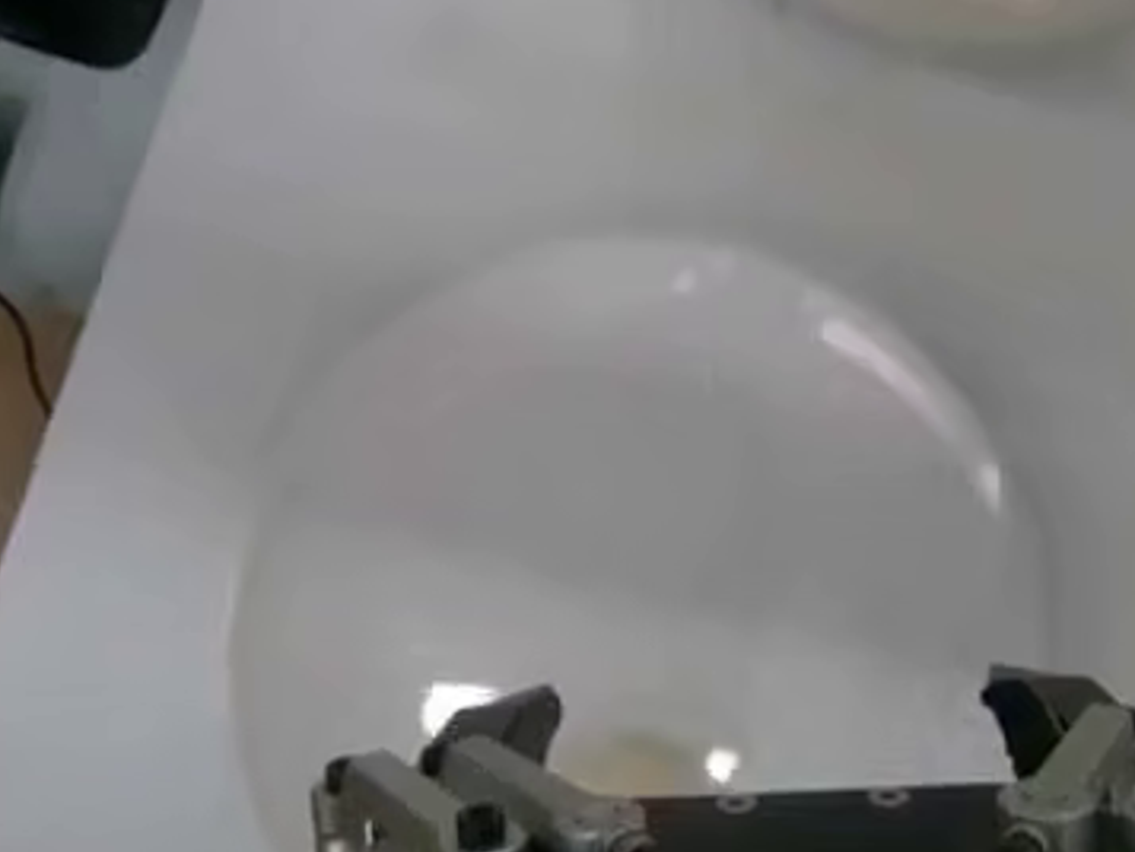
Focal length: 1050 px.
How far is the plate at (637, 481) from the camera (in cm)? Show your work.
Physical size ≈ 30.9 cm
Edge pixels: (246, 577), (1010, 480)
Apparent size = √((1010 − 246)² + (577 − 480)²) = 770 px
Distance = focal length × physical size / apparent size = 1050 × 30.9 / 770 = 42.1 cm
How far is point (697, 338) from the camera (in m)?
0.429
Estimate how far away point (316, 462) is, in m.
0.411
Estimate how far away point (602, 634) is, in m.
0.422
